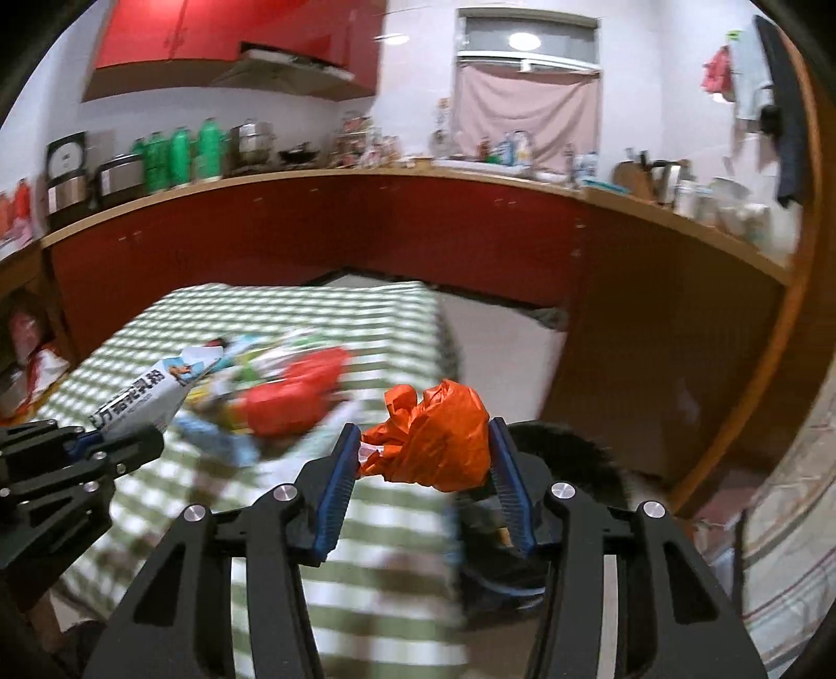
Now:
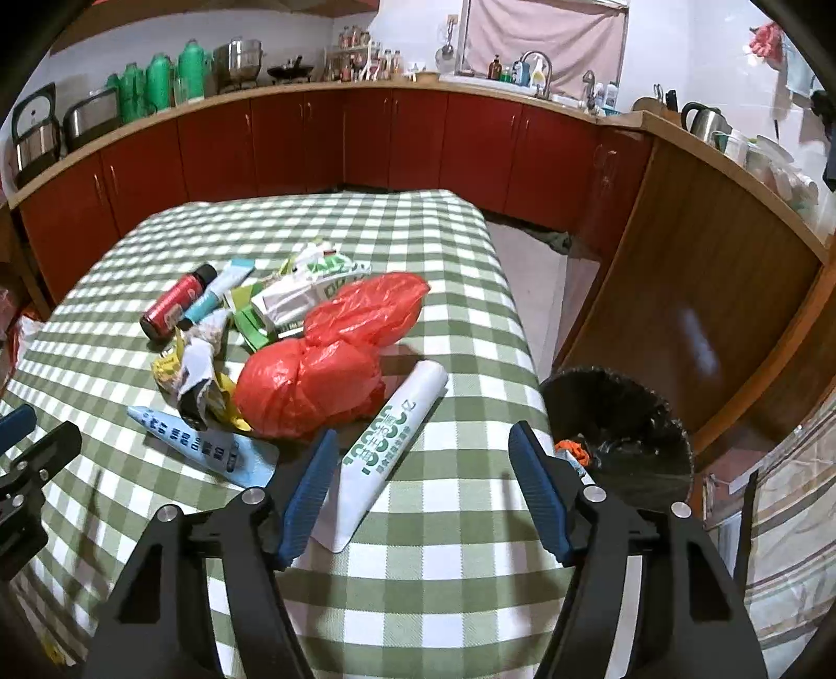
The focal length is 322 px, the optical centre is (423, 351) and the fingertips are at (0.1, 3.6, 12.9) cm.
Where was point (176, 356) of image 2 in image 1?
[204, 390]
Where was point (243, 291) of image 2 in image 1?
[245, 356]
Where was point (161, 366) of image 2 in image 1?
[192, 396]
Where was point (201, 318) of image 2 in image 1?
[219, 370]
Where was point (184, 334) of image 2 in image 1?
[206, 379]
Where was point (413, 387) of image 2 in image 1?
[342, 415]
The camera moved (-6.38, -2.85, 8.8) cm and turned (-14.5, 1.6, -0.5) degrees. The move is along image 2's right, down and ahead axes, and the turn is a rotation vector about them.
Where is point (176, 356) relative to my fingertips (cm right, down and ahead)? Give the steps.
Match in image 1: (204, 390)
Lens distortion: too large to triangulate
Estimated depth ≈ 14.1 cm
Right of the camera ≈ -13.9 cm
Down from the camera ≈ 0.3 cm
From the fingertips = (right, down, depth) − fingertips = (-13.9, 0.3, 14.1) − (0.1, 3.6, 12.9) = (-14.0, -3.3, 1.2) cm
If I closed now, would that point be between the fingertips? no
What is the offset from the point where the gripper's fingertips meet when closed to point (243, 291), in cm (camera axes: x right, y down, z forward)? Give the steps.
Match in image 1: (245, 356)
Lens distortion: too large to triangulate
Estimated depth ≈ 17.3 cm
Right of the camera ≈ -11.1 cm
Down from the camera ≈ -3.7 cm
From the fingertips = (right, down, depth) − fingertips = (-11.1, -3.7, 17.3) − (0.1, 3.6, 12.9) = (-11.2, -7.3, 4.4) cm
If I closed now, would that point be between the fingertips? no
